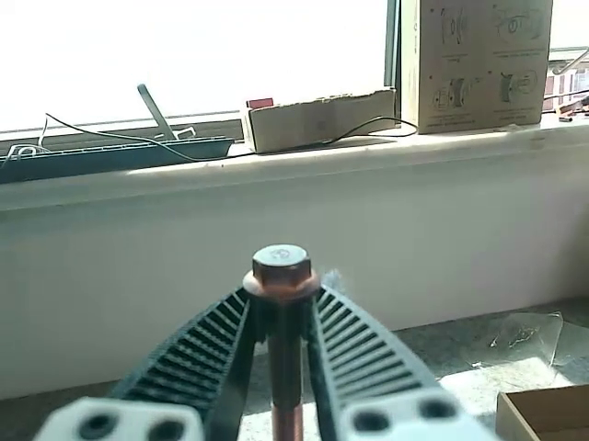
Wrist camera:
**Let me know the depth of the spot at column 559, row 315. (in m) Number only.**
0.529

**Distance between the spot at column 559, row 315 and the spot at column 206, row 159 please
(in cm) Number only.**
48.0

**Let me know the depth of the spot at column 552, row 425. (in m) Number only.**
0.397

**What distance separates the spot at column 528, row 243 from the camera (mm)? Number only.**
605

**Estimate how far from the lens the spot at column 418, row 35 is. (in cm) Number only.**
54.7

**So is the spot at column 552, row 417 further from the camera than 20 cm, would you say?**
Yep

